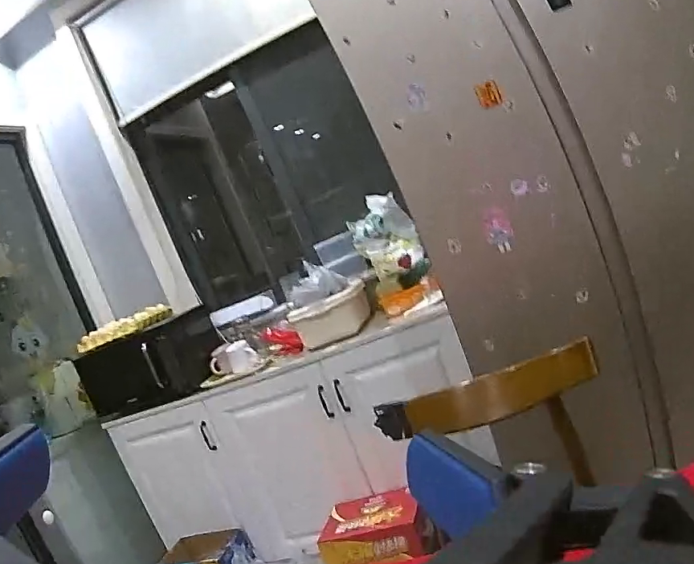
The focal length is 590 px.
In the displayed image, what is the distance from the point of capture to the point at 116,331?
206.7 cm

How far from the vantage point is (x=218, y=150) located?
2342 mm

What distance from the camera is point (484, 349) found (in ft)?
4.62

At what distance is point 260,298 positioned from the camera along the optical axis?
2.29m

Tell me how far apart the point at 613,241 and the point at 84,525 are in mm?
2040

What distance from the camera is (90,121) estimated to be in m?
2.33

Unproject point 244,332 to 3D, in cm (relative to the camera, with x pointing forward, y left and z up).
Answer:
(215.9, 37.1, -18.3)

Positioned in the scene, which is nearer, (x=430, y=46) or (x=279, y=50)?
(x=430, y=46)

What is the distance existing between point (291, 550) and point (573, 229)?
1.48 meters

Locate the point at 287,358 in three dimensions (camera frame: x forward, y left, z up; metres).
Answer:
(1.984, 0.197, -0.255)

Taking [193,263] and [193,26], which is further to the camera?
[193,263]

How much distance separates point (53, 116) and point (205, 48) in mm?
771

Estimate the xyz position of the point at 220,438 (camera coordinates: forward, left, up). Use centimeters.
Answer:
(198.8, 42.6, -54.1)

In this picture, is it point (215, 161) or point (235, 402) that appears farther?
point (215, 161)

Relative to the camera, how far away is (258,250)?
2379 millimetres

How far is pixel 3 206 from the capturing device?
2.15 m

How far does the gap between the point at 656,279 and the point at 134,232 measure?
1966 mm

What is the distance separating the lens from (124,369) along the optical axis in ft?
6.69

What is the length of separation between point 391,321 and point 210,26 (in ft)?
4.44

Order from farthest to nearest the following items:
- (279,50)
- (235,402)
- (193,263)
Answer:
(193,263), (279,50), (235,402)

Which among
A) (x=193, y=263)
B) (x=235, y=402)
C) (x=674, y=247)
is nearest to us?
(x=674, y=247)

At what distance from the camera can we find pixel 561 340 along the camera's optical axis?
1.37m

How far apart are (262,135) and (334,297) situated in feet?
2.56
